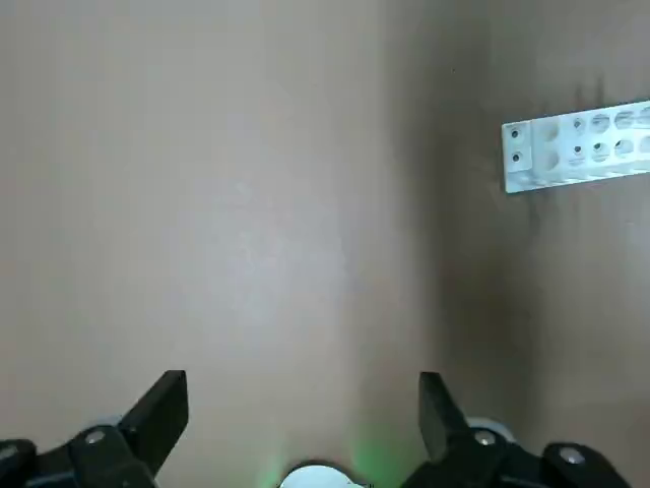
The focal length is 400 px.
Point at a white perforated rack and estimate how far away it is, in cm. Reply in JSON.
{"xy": [603, 142], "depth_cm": 51.1}
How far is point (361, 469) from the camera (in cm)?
71.0
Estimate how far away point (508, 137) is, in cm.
56.5
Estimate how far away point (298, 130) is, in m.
0.574
